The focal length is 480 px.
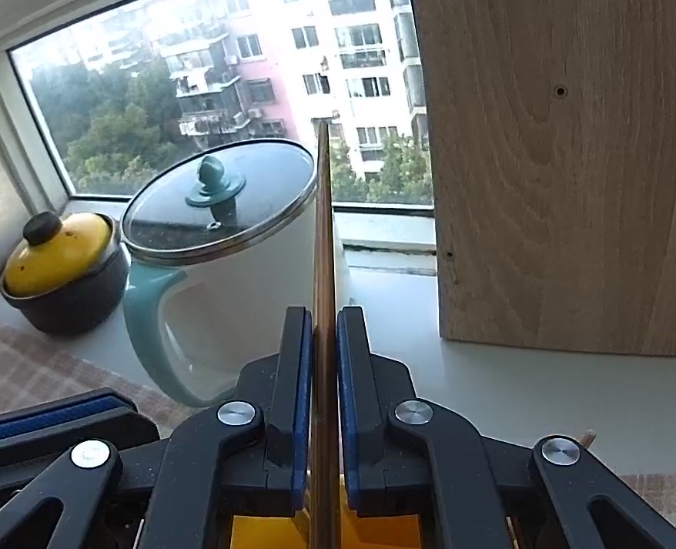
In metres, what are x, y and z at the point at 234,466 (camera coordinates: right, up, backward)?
(-0.017, -0.033, -0.075)

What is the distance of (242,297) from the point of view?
326 millimetres

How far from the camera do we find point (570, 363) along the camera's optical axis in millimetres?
342

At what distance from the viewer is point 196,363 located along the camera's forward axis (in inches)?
13.35

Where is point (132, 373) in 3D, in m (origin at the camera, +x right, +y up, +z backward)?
(-0.198, -0.103, -0.428)

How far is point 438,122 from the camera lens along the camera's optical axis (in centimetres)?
29.5

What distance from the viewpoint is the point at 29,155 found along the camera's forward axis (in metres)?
0.64

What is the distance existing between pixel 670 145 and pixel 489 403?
0.726 feet

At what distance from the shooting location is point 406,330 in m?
0.41

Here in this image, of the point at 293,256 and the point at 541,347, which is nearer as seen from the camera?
the point at 293,256

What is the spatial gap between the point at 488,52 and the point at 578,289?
18.1 cm

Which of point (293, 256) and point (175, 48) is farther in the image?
point (175, 48)

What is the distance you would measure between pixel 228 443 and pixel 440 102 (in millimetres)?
266

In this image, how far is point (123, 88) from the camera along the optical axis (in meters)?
0.54

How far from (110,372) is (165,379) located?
15.3 cm

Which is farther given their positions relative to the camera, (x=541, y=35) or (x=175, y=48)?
(x=175, y=48)

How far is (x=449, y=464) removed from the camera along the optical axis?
7.1cm

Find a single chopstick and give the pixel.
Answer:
(323, 225)
